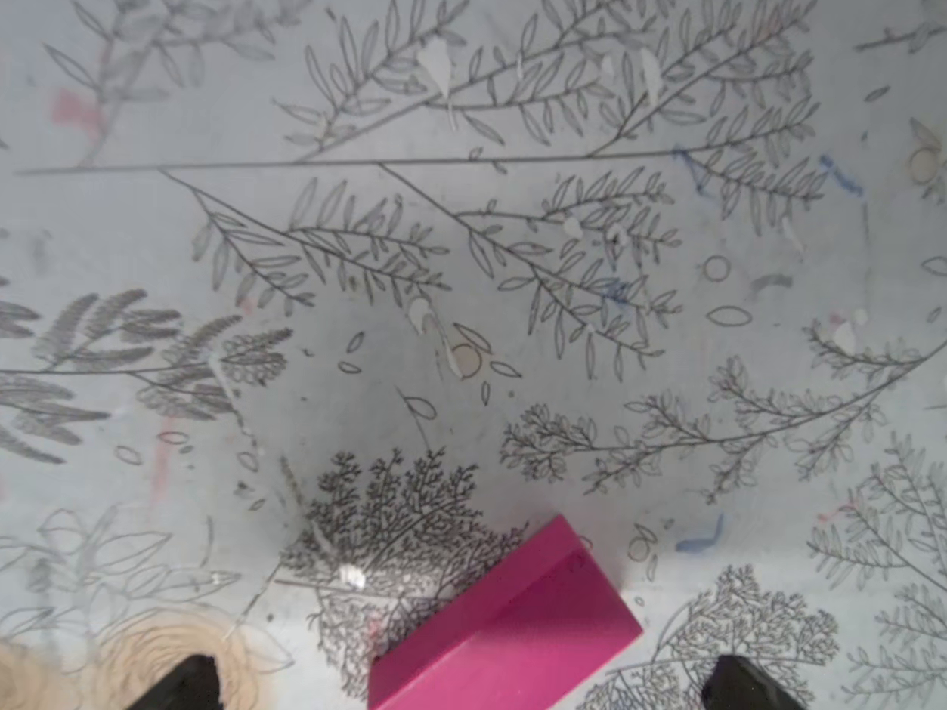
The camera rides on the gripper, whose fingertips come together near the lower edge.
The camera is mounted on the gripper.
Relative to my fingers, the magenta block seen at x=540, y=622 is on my right.
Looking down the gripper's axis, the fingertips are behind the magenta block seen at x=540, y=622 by 1.9 cm.
